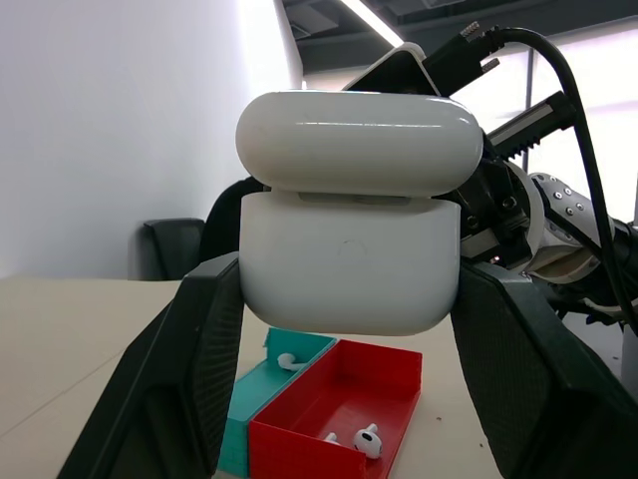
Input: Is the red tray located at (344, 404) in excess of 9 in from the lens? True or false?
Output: True.
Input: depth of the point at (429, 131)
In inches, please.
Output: Approx. 3.0 in.
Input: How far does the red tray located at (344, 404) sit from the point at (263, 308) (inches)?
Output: Approx. 10.7 in.
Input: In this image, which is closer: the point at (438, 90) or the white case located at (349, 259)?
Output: The white case located at (349, 259).
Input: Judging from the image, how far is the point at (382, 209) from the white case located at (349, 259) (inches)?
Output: Approx. 0.5 in.
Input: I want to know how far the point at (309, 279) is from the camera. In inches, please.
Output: Approx. 3.4 in.
